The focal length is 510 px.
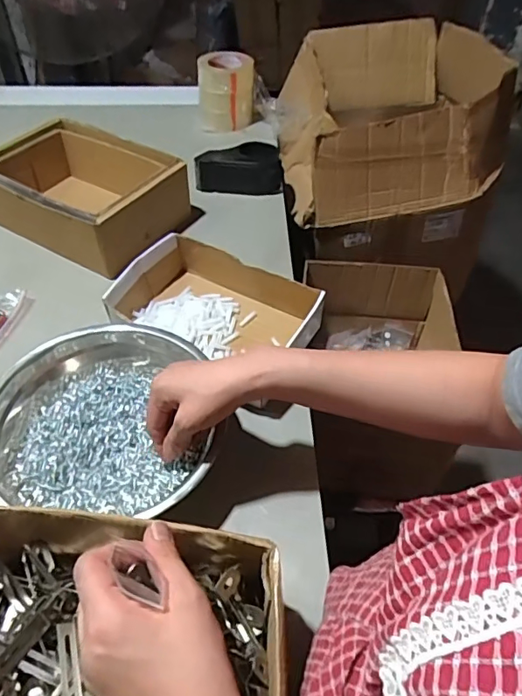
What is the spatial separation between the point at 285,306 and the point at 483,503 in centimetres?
47.1

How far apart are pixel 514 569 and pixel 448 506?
56mm

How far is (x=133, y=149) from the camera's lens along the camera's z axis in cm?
81.3

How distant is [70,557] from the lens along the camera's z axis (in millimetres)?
439

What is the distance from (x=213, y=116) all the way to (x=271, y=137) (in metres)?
0.124

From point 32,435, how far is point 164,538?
0.273m

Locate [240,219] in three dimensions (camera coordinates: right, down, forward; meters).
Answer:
(-0.036, -0.219, 0.877)

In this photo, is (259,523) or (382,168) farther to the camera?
(382,168)

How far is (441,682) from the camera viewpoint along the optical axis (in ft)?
0.655

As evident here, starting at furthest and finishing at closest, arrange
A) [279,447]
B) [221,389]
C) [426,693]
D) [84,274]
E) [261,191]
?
[261,191] > [84,274] > [279,447] > [221,389] > [426,693]

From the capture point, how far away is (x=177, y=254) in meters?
0.731

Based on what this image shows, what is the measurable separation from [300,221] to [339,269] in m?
0.133

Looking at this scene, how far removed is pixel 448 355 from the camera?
44.9 cm

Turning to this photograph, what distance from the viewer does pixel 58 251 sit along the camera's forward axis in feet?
2.539

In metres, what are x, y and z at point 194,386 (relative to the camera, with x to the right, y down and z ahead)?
(-0.060, 0.034, 0.457)

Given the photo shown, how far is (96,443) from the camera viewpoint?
0.549m

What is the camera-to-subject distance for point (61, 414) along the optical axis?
1.833 ft

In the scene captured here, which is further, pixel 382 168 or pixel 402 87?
pixel 402 87

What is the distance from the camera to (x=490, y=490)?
0.773 feet

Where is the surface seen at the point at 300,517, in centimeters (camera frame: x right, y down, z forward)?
(3.9, 17.2, 52.5)

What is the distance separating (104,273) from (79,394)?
0.238 m

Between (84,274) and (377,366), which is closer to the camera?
(377,366)

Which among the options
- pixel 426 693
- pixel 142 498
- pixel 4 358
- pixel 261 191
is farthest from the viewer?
pixel 261 191
